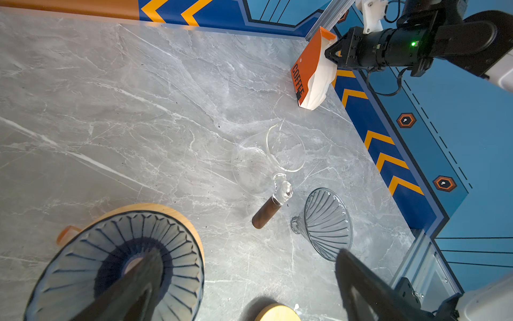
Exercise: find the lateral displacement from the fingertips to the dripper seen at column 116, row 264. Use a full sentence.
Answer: Seen from the wrist camera, the dripper seen at column 116, row 264 is offset from the fingertips by 11.7 centimetres left.
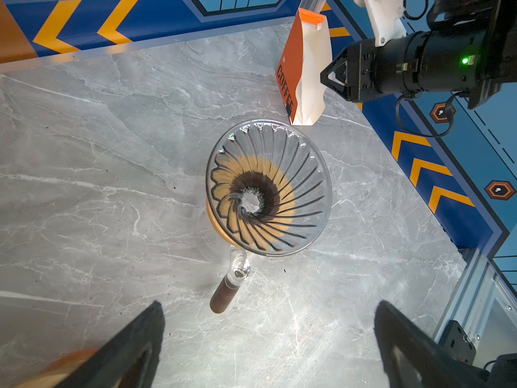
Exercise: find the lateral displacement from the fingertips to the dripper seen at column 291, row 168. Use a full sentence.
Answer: Seen from the wrist camera, the dripper seen at column 291, row 168 is offset from the fingertips by 2.2 centimetres right.
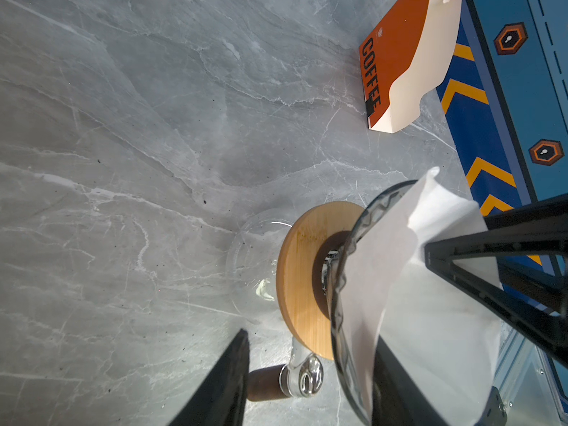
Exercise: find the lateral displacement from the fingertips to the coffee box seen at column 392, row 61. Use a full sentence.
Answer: Seen from the wrist camera, the coffee box seen at column 392, row 61 is offset from the fingertips by 11.5 centimetres right.
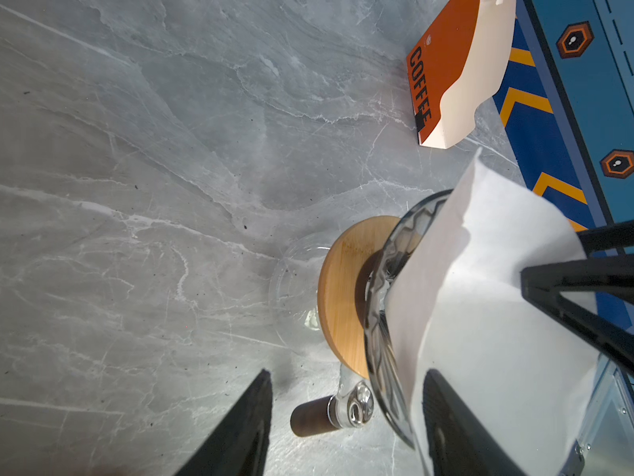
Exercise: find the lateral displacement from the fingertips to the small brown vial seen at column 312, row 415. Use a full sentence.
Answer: Seen from the wrist camera, the small brown vial seen at column 312, row 415 is offset from the fingertips by 2.7 centimetres left.
